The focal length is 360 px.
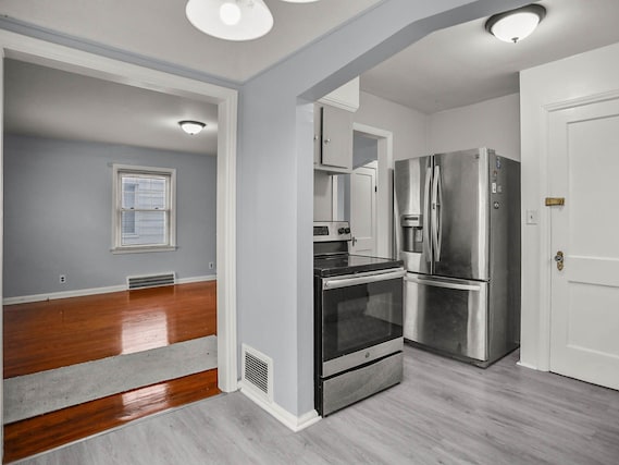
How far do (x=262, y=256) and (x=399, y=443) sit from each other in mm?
1381

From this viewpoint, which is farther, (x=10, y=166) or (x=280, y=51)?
(x=10, y=166)

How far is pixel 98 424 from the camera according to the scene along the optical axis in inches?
89.6

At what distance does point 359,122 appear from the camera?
3618 millimetres

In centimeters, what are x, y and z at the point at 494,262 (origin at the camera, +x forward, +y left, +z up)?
(315, -163, -27)

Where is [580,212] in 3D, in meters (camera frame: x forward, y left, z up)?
(2.83, -2.15, 0.16)

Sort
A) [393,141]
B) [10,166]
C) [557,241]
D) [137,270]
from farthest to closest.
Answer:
[137,270], [10,166], [393,141], [557,241]

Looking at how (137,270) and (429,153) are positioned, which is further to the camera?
(137,270)

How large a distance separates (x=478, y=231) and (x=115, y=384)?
320 centimetres

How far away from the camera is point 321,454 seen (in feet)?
6.30

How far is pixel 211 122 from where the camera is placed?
4995 millimetres

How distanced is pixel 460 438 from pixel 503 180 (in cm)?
222

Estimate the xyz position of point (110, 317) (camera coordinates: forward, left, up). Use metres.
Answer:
(4.83, 2.66, -1.13)

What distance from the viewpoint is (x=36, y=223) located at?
5.74 meters

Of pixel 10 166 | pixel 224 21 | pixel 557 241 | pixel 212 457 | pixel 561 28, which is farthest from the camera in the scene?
pixel 10 166

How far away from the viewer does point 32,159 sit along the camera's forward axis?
5.68 metres

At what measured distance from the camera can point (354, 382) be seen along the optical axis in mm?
2399

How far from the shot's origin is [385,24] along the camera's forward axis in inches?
63.3

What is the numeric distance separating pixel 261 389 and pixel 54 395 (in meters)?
1.56

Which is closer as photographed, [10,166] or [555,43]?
[555,43]

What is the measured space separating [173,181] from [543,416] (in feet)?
22.0

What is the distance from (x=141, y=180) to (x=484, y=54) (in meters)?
6.04

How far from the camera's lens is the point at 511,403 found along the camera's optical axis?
244 centimetres
